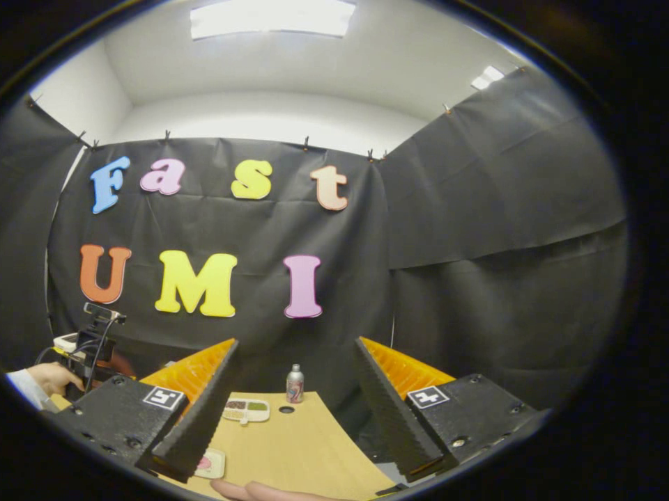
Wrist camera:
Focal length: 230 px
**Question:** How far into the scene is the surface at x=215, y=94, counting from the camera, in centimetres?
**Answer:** 135.9 centimetres

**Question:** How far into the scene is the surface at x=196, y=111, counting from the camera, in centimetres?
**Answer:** 128.0 centimetres

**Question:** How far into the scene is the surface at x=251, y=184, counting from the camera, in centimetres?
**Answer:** 96.5 centimetres

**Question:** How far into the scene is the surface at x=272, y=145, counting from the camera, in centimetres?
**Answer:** 104.4 centimetres

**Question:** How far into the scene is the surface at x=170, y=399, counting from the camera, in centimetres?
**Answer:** 5.3 centimetres

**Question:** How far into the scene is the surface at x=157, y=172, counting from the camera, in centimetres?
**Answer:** 77.8 centimetres

